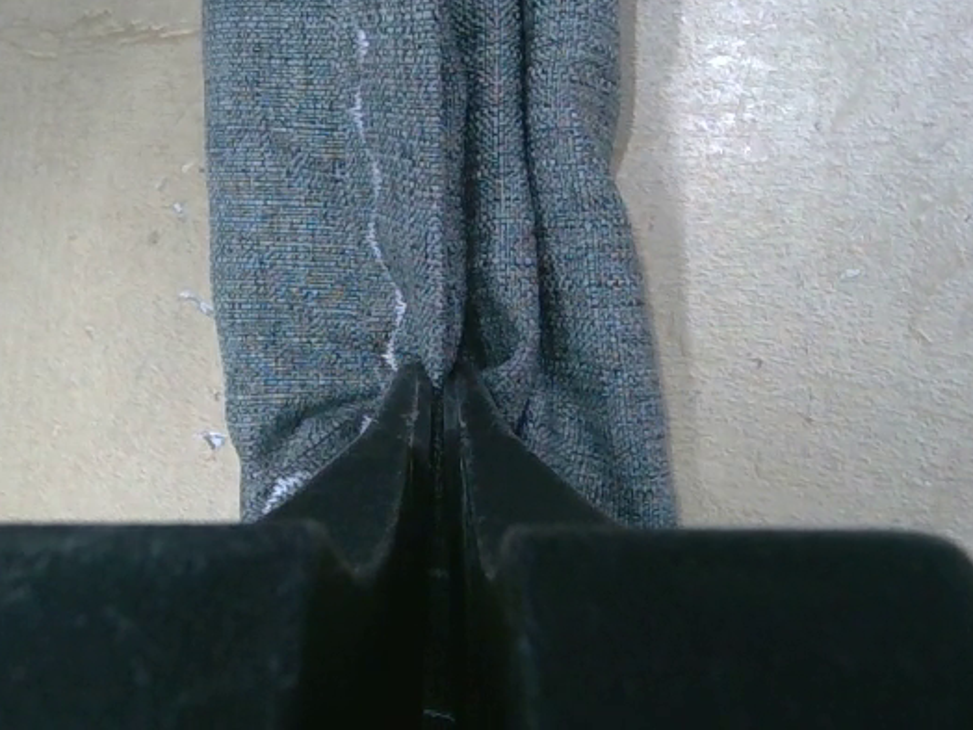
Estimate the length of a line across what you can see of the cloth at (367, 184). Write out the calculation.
Actual span ≈ 7.5 cm
Edges: (210, 191), (609, 174)
Apparent span = √((609 − 210)² + (191 − 174)²) = 399 px
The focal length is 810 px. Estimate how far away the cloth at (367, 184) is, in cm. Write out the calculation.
Depth = focal length × actual span ÷ apparent span = 810 × 7.5 ÷ 399 = 15.2 cm
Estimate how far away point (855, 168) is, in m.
0.134
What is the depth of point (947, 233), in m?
0.128
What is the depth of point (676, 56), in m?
0.145
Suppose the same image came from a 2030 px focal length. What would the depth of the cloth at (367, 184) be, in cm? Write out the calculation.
Depth = focal length × actual span ÷ apparent span = 2030 × 7.5 ÷ 399 = 38.2 cm
